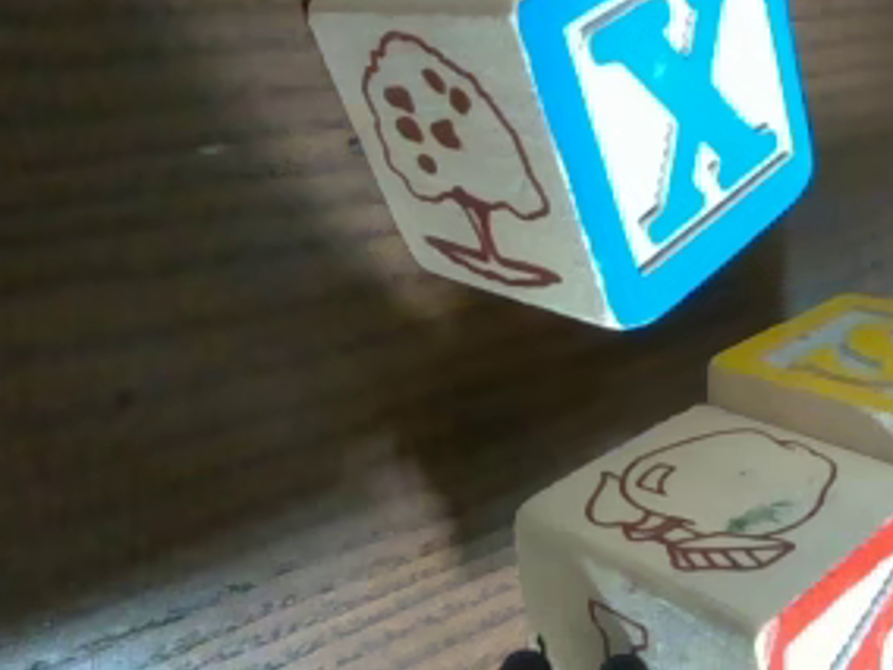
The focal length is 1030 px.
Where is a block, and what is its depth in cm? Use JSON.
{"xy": [558, 48], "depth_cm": 7.5}
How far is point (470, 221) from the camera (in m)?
0.093
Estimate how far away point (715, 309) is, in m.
0.144
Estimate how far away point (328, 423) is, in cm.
10.5
